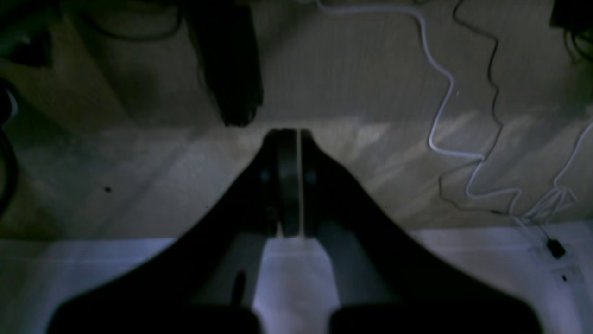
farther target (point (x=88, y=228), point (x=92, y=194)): point (x=88, y=228)
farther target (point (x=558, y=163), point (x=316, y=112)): point (x=558, y=163)
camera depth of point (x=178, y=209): 1.02 m
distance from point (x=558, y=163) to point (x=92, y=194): 1.71 m
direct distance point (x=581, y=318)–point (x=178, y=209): 1.66 m
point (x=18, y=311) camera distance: 1.04 m
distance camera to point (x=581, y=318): 0.98 m
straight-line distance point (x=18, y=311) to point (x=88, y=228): 0.44 m
